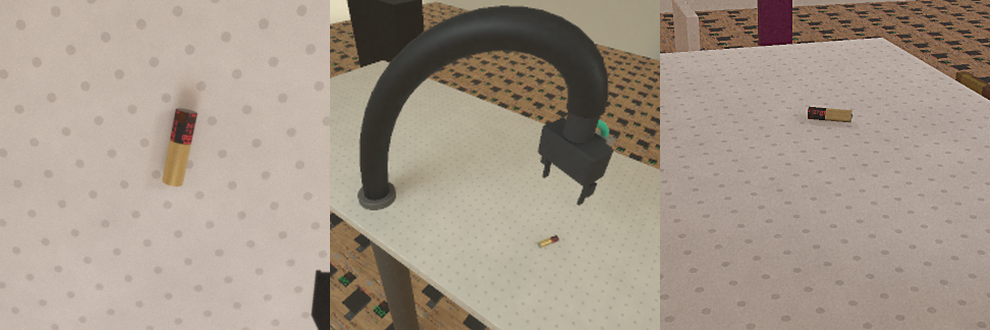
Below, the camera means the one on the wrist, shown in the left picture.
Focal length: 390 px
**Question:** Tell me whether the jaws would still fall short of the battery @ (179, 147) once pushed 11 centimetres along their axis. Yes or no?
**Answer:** Yes.

